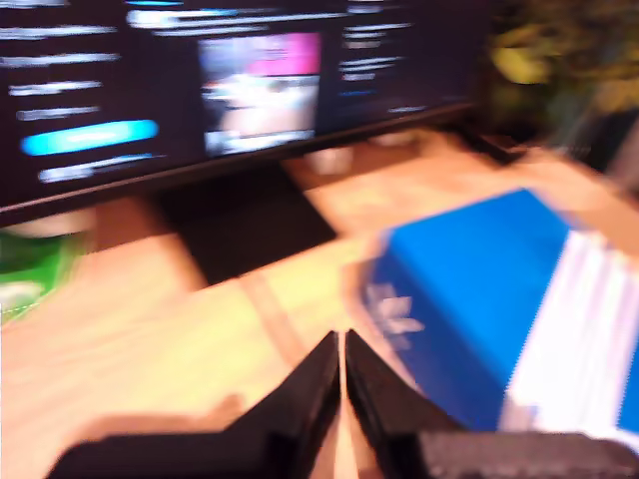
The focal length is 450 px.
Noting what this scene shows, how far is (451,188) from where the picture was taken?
64.6cm

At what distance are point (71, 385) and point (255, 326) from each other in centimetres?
15.5

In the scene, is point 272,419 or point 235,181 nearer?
point 272,419

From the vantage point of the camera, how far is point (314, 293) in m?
0.471

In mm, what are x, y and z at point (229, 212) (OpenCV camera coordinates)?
(-116, -42, 516)

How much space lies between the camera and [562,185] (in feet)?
2.328

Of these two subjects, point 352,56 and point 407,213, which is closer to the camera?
point 352,56

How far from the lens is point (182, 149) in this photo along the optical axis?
36.1cm

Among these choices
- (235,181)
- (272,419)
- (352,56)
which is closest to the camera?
(272,419)

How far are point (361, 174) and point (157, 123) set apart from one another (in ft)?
1.110

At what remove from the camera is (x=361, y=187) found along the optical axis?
0.608 metres

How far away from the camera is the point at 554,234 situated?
1.416 feet

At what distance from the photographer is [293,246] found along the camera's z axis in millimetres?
502

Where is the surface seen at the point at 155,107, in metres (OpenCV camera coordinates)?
(-0.126, -0.102, 0.327)

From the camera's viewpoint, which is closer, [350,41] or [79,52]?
[79,52]

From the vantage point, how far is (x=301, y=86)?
39.1 cm

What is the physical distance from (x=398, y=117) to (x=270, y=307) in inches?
9.71

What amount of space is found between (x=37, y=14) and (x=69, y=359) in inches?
10.27

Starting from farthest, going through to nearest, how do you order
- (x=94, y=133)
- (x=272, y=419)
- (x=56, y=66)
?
(x=94, y=133) → (x=56, y=66) → (x=272, y=419)

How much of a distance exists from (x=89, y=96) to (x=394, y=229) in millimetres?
250

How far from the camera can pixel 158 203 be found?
0.503 m

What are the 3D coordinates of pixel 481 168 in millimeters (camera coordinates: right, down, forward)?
(232, -124, 696)

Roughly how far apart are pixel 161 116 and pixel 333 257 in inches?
9.61
